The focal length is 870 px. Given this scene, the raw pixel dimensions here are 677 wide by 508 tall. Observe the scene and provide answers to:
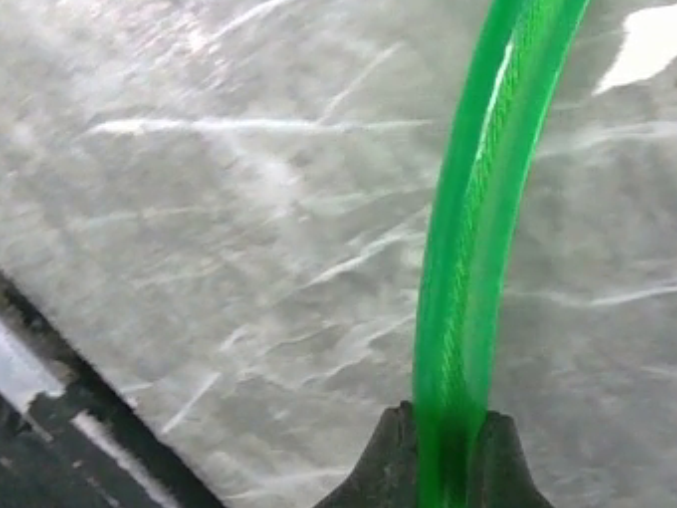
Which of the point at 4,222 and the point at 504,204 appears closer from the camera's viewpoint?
the point at 504,204

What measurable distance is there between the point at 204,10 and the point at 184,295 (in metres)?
0.05

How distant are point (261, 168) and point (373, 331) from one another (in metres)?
0.03

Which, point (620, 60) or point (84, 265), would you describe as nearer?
point (620, 60)

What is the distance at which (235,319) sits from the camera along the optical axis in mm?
159

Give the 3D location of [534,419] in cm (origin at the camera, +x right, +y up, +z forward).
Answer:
(3.7, -3.1, 15.7)

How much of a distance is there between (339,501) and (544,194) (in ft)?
0.22

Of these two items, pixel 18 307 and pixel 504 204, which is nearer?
pixel 504 204

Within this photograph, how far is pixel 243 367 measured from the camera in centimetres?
16.2

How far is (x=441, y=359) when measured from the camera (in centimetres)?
13.6

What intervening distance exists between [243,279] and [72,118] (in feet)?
0.12

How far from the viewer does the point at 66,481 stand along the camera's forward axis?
17.5 centimetres

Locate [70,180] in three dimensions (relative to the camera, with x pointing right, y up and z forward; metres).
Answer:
(-0.043, 0.012, 0.154)

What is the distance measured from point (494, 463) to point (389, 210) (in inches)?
2.06

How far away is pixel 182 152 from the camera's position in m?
0.15

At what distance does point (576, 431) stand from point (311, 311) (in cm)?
5.4

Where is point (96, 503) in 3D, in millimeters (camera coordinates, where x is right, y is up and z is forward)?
(-47, -49, 177)

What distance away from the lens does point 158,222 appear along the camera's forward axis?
0.15 metres

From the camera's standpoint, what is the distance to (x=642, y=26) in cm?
13.1

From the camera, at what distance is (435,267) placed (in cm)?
13.7

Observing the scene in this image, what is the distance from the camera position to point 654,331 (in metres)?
0.15
